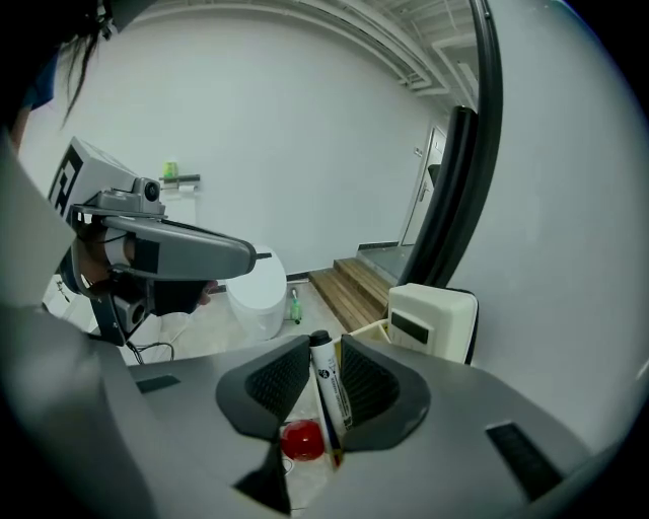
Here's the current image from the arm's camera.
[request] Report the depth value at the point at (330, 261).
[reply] Maybe 185 centimeters.
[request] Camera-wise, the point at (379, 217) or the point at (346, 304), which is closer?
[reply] The point at (346, 304) is closest.
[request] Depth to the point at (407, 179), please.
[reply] It's 183 centimeters away.
